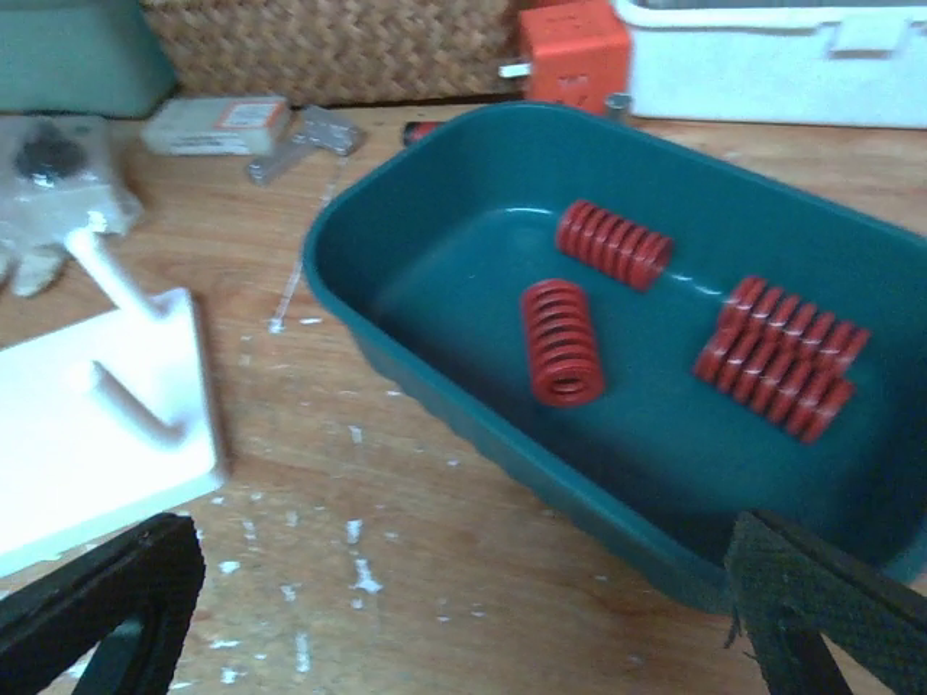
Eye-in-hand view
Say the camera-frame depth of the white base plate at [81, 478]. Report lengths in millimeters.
Estimated at 238 millimeters.
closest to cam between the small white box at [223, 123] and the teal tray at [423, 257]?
The closer one is the teal tray.
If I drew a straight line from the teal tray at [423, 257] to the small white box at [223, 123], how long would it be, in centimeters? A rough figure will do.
I'd say 21 centimeters.
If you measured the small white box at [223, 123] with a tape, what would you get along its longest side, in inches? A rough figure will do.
close to 4 inches
